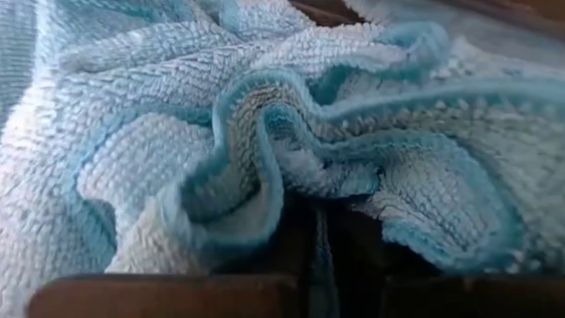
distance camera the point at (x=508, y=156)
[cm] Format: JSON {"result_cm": 7.5}
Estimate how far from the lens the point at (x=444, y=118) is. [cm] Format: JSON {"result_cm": 7.8}
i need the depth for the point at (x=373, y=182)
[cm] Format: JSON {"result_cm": 8.6}
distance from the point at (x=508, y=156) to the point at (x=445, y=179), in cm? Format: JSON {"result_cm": 1.5}
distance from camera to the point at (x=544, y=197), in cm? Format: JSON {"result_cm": 7.1}
